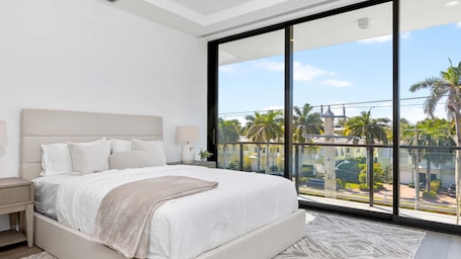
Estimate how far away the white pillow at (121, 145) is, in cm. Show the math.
Opposite edges: (110, 146), (131, 143)
True size: about 27.1 cm
Size in the image = sqrt((131 - 110)^2 + (146 - 143)^2) = 21 px
Focal length: about 310 px
Depth = focal length * true size / size in the image = 310 * 27.1 / 21 = 400.0 cm
